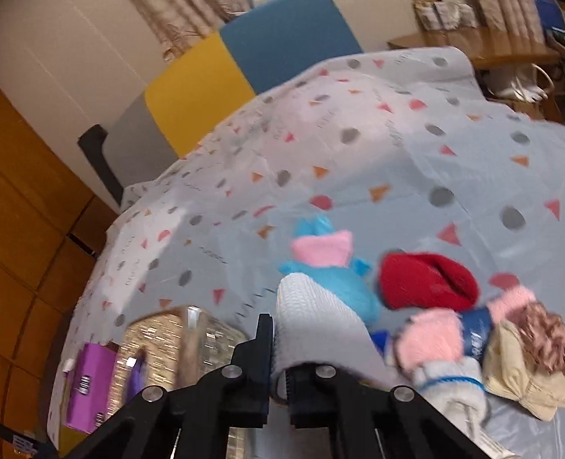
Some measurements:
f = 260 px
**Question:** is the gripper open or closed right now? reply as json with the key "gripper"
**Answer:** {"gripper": "closed"}

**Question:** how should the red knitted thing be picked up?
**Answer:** pinch a fold of it gently and lift slowly so the knit doesn't snag or stretch.

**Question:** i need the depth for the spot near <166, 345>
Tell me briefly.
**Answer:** The spot near <166, 345> sits about 17.8 centimeters away.

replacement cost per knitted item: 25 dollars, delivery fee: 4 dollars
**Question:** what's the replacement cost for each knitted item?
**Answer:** each knitted item costs 25 dollars to replace.

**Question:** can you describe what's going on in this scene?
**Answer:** a black gripper is reaching over a bed covered with a pale sheet patterned with triangles and dots. several small soft items in colours like blue, pink, red and cream are lying on it, with a shiny gold container and a purple box off to the left. behind the bed there's a headboard with yellow and blue panels, and a wooden table sits in the back corner.

